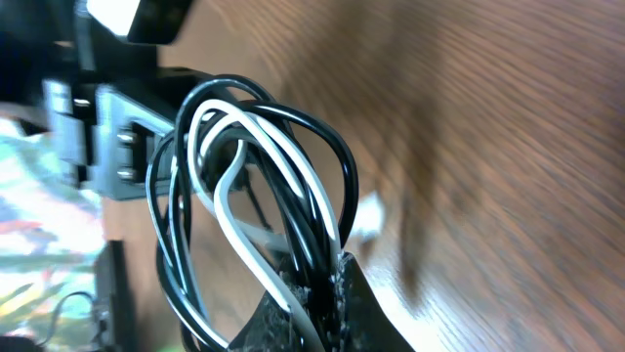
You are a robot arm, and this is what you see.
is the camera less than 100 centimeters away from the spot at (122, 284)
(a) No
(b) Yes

b

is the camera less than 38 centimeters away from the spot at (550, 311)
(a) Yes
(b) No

a

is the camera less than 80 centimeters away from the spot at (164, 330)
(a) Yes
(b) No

a

